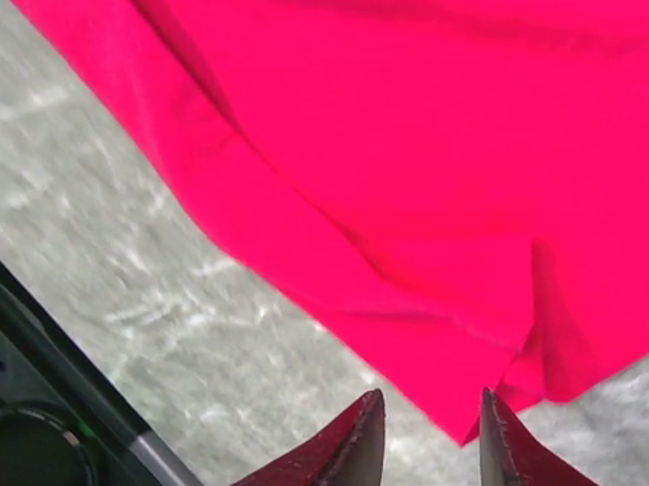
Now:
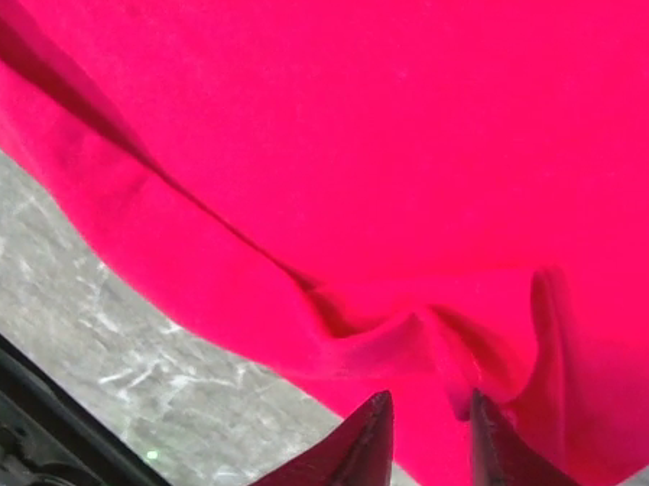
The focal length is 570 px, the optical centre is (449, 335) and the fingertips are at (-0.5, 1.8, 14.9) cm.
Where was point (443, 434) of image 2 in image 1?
[442, 372]
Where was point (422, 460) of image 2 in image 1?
[419, 386]
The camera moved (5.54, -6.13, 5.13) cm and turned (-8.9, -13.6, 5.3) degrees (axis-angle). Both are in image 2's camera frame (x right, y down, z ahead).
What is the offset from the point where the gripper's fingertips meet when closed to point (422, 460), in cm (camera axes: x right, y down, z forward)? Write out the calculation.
Match in image 1: (419, 386)
Lens distortion: small
Without the rotation = (419, 386) rotated by (8.9, 13.6, -5.3) degrees = (556, 293)
Shift in y = 293 - 460 = -167 px
Pixels from centre = 293 - 335 = -42 px
Depth = (focal length · move down - pixels from centre · move ahead) / shift = (570 · (-6.13) - (-42) · 5.13) / (-167) = (-3494.1 - (-215.46)) / (-167) = -3278.64 / (-167) = 19.6 cm
Right of the camera = (x - centre x) · depth / focal length = (422 - 449) · 19.6 / 570 = -0.9 cm
Down from the camera = (y - centre y) · depth / focal length = (460 - 335) · 19.6 / 570 = 4.3 cm
From the fingertips = (right, down, depth) - fingertips = (-0.9, 4.3, 19.6) - (-0.5, 1.8, 14.9) = (-0.4, 2.5, 4.7) cm
Between the fingers? no
